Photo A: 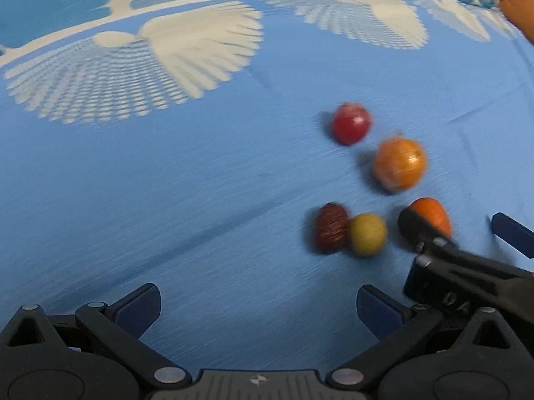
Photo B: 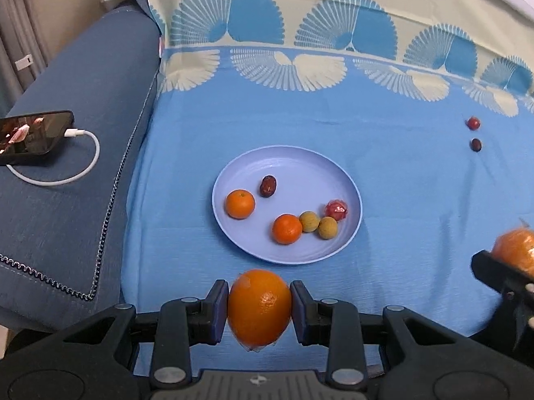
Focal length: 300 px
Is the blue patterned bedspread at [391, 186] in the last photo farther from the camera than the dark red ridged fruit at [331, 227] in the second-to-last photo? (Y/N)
Y

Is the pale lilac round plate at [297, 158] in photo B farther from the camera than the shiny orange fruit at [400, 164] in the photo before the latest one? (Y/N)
Y

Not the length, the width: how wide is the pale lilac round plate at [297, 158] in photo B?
20.4 cm

